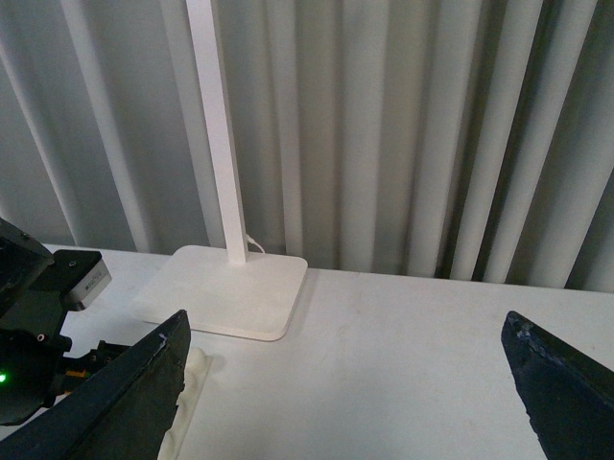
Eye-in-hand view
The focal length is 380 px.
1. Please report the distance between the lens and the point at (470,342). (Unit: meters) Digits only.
0.446
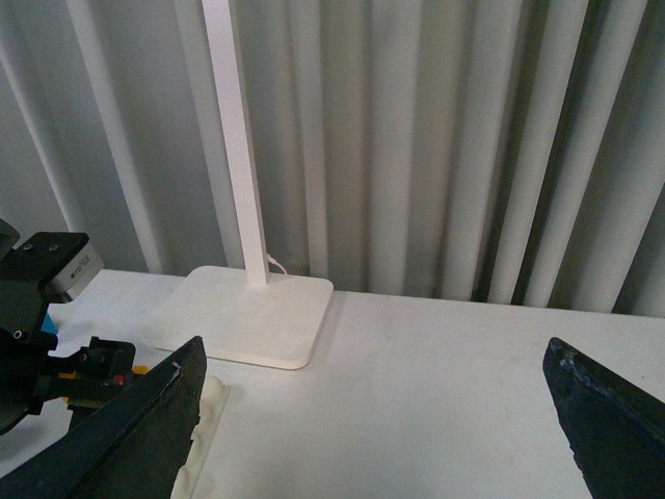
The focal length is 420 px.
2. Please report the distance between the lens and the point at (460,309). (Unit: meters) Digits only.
0.541
